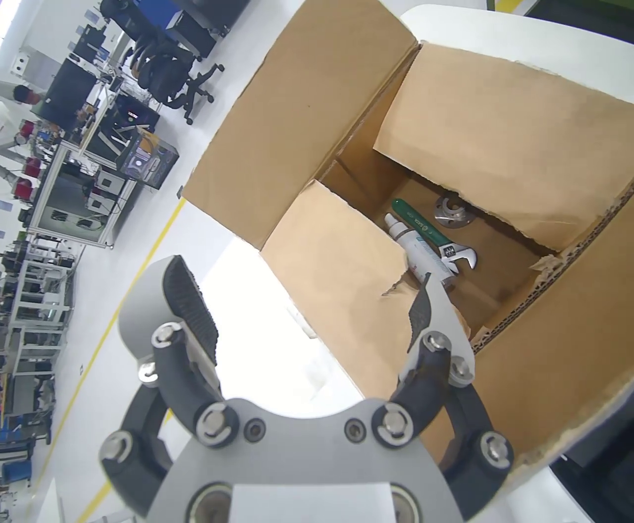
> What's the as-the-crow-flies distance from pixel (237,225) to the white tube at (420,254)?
251 mm
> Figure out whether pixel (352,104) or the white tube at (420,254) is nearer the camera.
pixel (352,104)
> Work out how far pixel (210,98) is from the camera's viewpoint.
2343 mm
